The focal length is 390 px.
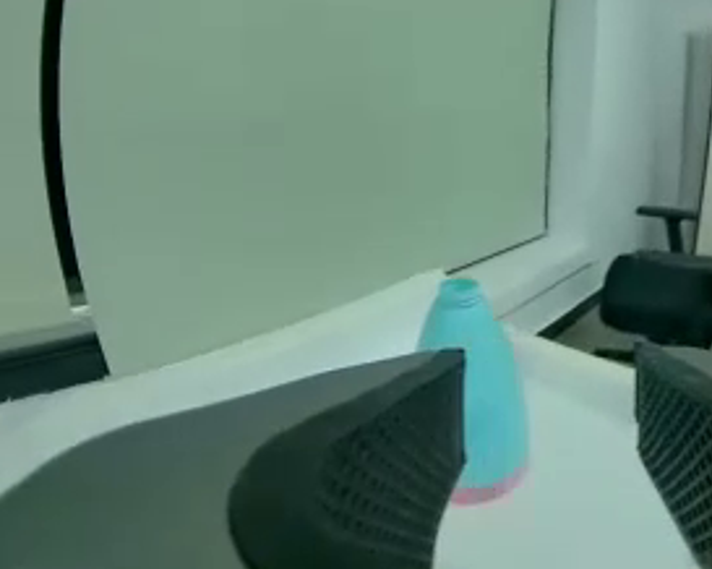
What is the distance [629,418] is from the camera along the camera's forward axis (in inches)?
10.62

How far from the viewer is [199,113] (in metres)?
0.95

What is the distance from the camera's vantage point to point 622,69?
1380 mm

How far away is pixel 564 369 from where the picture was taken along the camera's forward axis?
33.1 centimetres

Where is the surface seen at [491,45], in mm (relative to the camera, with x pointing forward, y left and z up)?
(1251, -451, 890)

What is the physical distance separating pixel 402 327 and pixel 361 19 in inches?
38.67

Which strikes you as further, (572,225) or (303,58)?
(572,225)

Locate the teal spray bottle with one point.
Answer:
(478, 387)

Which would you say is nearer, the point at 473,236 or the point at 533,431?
the point at 533,431

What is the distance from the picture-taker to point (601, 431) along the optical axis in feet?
0.89

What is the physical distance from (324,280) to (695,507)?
1226 mm

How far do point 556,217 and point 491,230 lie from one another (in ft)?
1.40

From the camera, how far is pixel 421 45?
3.706 ft

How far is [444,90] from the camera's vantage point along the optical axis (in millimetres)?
1232

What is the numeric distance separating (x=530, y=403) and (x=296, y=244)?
94.9 cm

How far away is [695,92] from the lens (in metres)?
1.50

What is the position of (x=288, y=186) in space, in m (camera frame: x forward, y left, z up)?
(1.124, 0.191, 0.254)

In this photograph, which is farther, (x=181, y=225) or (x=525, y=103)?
(x=525, y=103)
